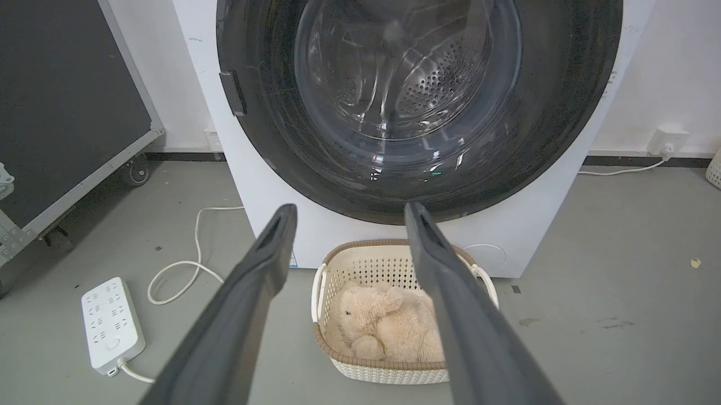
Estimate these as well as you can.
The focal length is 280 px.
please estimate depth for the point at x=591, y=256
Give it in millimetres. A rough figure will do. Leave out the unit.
709

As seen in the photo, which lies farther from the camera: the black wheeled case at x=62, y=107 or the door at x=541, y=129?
black wheeled case

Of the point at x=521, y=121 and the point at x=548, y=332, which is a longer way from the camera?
point at x=548, y=332

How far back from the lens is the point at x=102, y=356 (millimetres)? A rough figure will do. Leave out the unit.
538

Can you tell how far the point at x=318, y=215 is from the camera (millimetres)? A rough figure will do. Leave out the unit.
564

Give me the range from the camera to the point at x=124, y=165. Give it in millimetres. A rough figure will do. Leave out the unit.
1018

